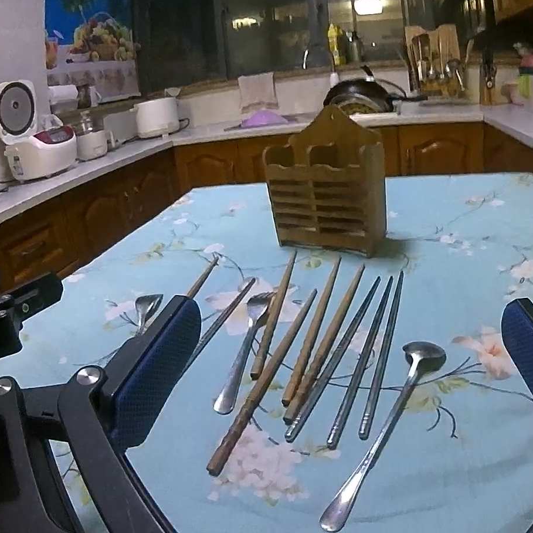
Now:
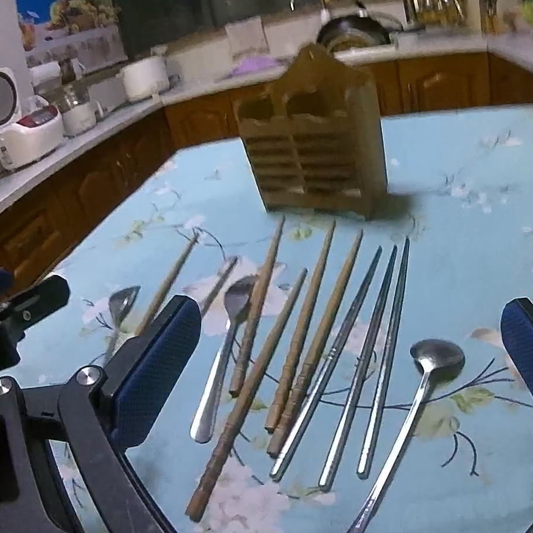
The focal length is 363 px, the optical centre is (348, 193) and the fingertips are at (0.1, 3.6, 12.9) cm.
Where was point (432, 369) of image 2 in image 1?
[420, 360]
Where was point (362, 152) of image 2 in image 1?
[369, 201]
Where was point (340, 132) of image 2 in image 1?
[353, 182]
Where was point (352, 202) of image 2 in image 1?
[357, 241]
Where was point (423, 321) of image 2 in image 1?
[412, 329]
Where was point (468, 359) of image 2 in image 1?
[449, 356]
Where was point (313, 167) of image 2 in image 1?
[326, 210]
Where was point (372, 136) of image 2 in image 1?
[378, 189]
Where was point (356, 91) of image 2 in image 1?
[368, 148]
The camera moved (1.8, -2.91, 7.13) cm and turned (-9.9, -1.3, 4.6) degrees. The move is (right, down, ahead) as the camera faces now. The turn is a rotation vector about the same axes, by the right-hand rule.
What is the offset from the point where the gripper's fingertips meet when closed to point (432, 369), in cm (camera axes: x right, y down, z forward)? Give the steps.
Match in image 1: (420, 360)
Lens distortion: large, but it has little effect on this depth
With the camera's turn undone = (420, 360) rotated by (9.9, 1.3, -4.6) degrees = (434, 283)
Shift in y = 283 − 369 = -86 px
Pixels from centre = 283 − 193 = 90 px
Depth = (focal length × move down − pixels from centre × move ahead) ÷ shift = (363 × (-2.91) − 90 × 7.13) ÷ (-86) = (-1056.33 − 641.7) ÷ (-86) = -1698.03 ÷ (-86) = 19.7 cm
Right of the camera ≈ 5.2 cm
Down from the camera ≈ 10.6 cm
Offset = (right, down, depth) − fingertips = (5.2, 10.6, 19.7) − (0.1, 3.6, 12.9) = (5.1, 7.0, 6.8) cm
Between the fingers? no
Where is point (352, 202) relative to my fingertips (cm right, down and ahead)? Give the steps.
Match in image 1: (357, 241)
Lens distortion: small
With the camera's turn undone = (357, 241) rotated by (9.9, 1.3, -4.6) degrees = (366, 177)
Shift in y = 177 − 202 = -25 px
Pixels from centre = 177 − 193 = -16 px
Depth = (focal length × move down − pixels from centre × move ahead) ÷ shift = (363 × (-2.91) − (-16) × 7.13) ÷ (-25) = (-1056.33 − (-114.08)) ÷ (-25) = -942.25 ÷ (-25) = 37.7 cm
Right of the camera = (x − centre x) × depth ÷ focal length = (352 − 348) × 37.7 ÷ 363 = 0.4 cm
Down from the camera = (y − centre y) × depth ÷ focal length = (202 − 193) × 37.7 ÷ 363 = 0.9 cm
Offset = (right, down, depth) − fingertips = (0.4, 0.9, 37.7) − (0.1, 3.6, 12.9) = (0.3, -2.7, 24.8) cm
Between the fingers? no
